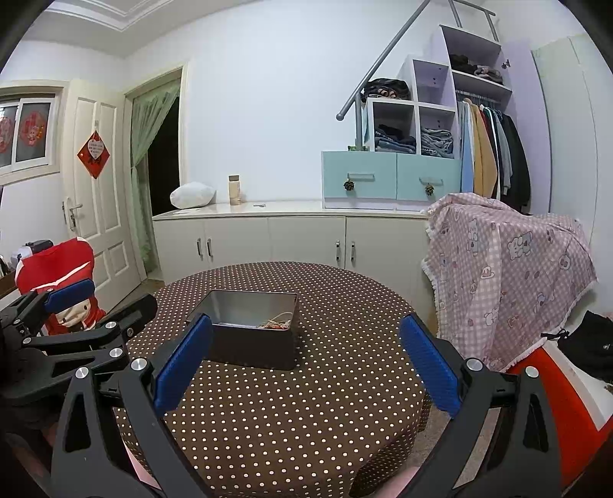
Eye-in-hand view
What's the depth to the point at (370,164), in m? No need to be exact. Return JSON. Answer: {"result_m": 1.07}
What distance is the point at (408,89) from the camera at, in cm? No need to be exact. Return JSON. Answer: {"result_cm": 95}
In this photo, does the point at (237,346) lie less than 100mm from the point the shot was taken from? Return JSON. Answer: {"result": false}
